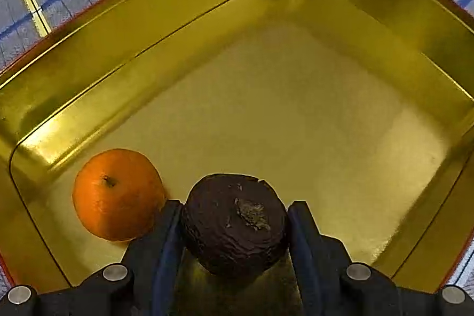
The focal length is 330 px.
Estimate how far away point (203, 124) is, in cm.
16.1
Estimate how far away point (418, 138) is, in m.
0.158
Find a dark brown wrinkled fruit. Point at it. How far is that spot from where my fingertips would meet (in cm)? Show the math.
Where the fingertips would meet: pixel (236, 216), depth: about 12.9 cm
Dark brown wrinkled fruit: pixel (232, 217), depth: about 10.2 cm
Forward = object depth - fingertip depth = 10.2 - 12.9 = -2.7 cm
Right of the fingertips: about -0.2 cm
Down from the fingertips: about -0.7 cm
Straight-line distance = sqrt(forward^2 + right^2 + down^2) = sqrt((-2.7)^2 + (-0.2)^2 + (-0.7)^2) = 2.8 cm
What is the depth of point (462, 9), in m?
0.142
